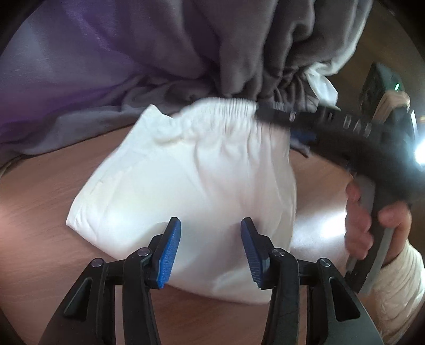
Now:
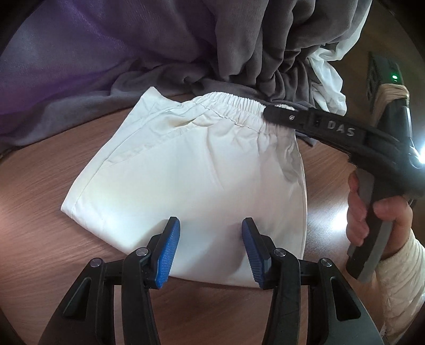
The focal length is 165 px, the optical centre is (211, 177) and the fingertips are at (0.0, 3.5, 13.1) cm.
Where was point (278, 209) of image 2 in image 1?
[271, 215]
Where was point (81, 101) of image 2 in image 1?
[94, 115]
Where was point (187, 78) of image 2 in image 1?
[193, 96]
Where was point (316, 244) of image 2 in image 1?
[308, 255]
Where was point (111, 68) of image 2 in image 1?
[121, 84]
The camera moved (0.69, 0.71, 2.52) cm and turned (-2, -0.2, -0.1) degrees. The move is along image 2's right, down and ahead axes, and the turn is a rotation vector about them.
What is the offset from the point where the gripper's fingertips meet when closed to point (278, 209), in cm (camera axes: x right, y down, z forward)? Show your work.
Same point in image 1: (271, 215)
Lens distortion: small
Corrected for the turn = (271, 215) rotated by (2, 0.2, 0.1) degrees = (271, 209)
Disparity in x = 271 - 278 = -7 px, too small to triangulate
Depth ≈ 14.2 cm
Right of the camera ≈ 6.2 cm
Down from the camera ≈ 2.9 cm
From the fingertips = (right, down, depth) - fingertips = (6.2, 2.9, 14.2) - (0.0, 3.5, 13.1) = (6.2, -0.6, 1.1) cm
If I closed now, would that point be between the fingertips? no
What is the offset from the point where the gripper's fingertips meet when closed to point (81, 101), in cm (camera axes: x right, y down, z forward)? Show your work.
Same point in image 1: (94, 115)
Lens distortion: too large to triangulate
Depth ≈ 15.3 cm
Right of the camera ≈ -17.9 cm
Down from the camera ≈ -10.5 cm
From the fingertips = (right, down, depth) - fingertips = (-17.9, -10.5, 15.3) - (0.0, 3.5, 13.1) = (-17.9, -14.0, 2.2) cm
If I closed now, would that point be between the fingertips? no
